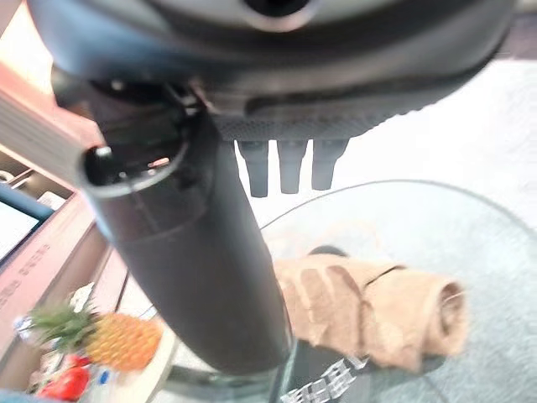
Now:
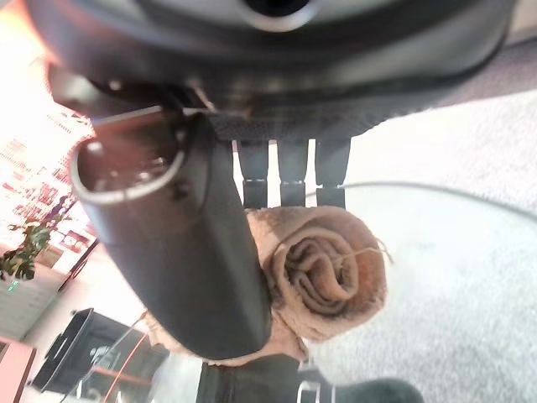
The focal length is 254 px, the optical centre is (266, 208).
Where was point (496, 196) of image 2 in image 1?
out of view
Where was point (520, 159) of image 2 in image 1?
out of view
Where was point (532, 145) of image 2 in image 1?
out of view
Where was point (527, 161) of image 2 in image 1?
out of view
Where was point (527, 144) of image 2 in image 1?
out of view
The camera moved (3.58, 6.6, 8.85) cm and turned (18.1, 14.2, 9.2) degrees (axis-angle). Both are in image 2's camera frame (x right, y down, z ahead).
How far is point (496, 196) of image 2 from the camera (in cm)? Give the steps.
Same point in image 1: out of view, so can't triangulate
Depth by eye ≈ 48.7 cm
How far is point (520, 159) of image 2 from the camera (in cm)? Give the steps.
Same point in image 1: out of view, so can't triangulate
Depth by eye ≈ 49.3 cm
